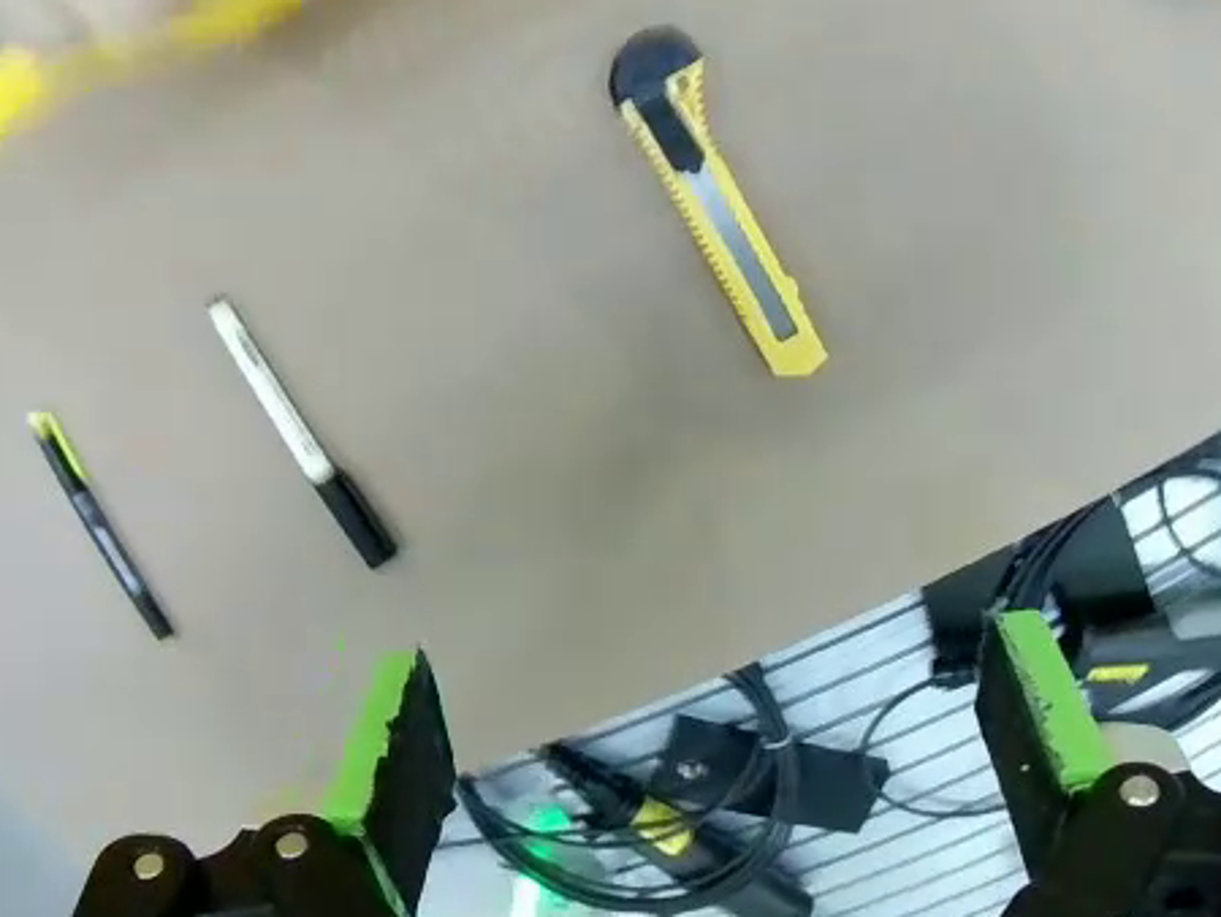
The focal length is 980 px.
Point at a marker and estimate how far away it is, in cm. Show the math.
Pixel: (337, 489)
Edges: (208, 305), (387, 561)
Apparent size = √((387 - 208)² + (561 - 305)²) = 312 px
Actual size ≈ 13.6 cm
Distance from the camera = focal length × actual size / apparent size = 980 × 13.6 / 312 = 42.7 cm
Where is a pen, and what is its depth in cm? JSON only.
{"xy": [42, 421], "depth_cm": 42.0}
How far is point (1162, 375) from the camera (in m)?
0.382
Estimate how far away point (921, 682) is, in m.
0.588
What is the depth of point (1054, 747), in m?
0.100
